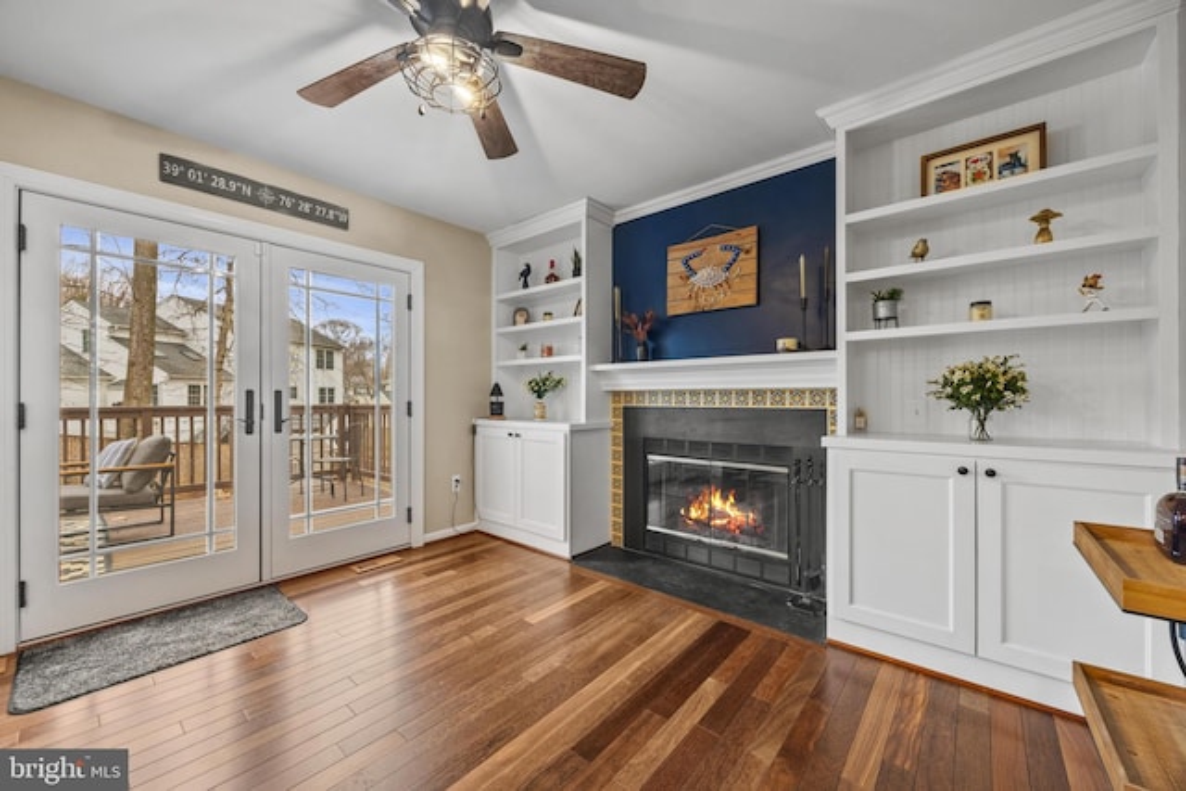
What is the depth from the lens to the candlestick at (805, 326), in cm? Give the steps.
Edges: (804, 296), (804, 350)
Real span across the line of sight: about 31.8 cm
Apparent span = 350 - 296 = 54 px
Focal length: about 480 px
Depth = focal length * real span / apparent span = 480 * 31.8 / 54 = 282.7 cm
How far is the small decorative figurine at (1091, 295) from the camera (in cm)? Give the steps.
Edges: (1090, 273), (1096, 311)
Real span across the line of sight: about 15.5 cm
Apparent span = sqrt((1096 - 1090)^2 + (311 - 273)^2) = 38 px
Depth = focal length * real span / apparent span = 480 * 15.5 / 38 = 195.8 cm
